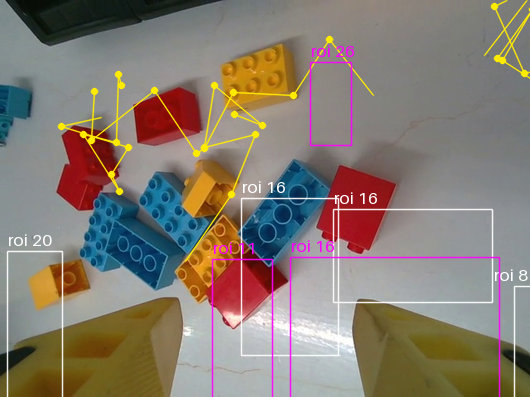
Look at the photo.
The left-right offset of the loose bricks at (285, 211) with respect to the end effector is 0.01 m to the right.
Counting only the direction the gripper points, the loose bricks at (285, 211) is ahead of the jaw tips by 0.11 m.
